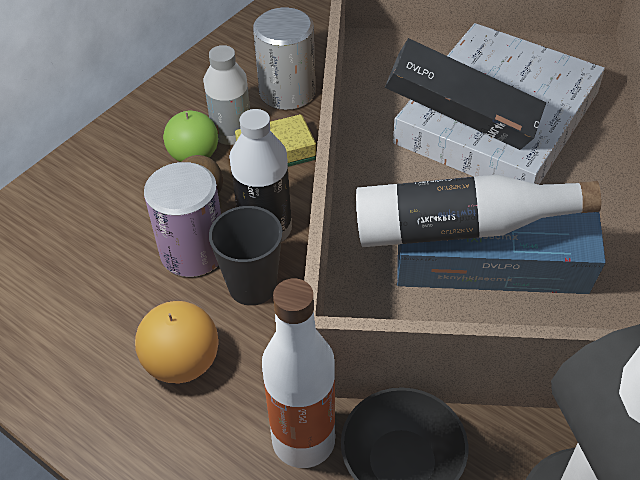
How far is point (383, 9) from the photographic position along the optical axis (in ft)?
3.918

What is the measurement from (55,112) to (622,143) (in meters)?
0.726

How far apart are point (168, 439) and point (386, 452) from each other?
8.14 inches

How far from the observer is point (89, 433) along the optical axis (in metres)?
0.829

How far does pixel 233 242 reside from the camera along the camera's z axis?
0.916 metres

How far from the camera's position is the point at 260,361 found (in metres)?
0.877

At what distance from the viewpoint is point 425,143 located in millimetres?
1039

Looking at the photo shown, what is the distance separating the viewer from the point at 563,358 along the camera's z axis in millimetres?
769

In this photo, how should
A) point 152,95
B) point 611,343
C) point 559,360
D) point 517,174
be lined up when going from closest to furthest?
point 611,343 → point 559,360 → point 517,174 → point 152,95

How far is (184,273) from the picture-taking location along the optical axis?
0.938 meters

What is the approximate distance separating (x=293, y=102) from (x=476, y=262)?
35.8cm

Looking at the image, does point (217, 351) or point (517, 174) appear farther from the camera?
point (517, 174)

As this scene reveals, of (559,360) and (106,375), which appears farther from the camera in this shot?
(106,375)

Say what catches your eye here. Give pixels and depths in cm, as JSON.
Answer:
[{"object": "bowl", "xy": [404, 438], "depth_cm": 81.5}, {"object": "box", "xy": [523, 72], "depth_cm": 108.7}]

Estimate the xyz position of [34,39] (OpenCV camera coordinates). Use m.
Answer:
(-0.348, -0.244, 1.057)

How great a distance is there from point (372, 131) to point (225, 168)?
0.190 metres

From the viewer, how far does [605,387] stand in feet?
1.932

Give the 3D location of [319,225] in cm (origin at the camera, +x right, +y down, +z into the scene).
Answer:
(0.0, -1.4, 83.3)
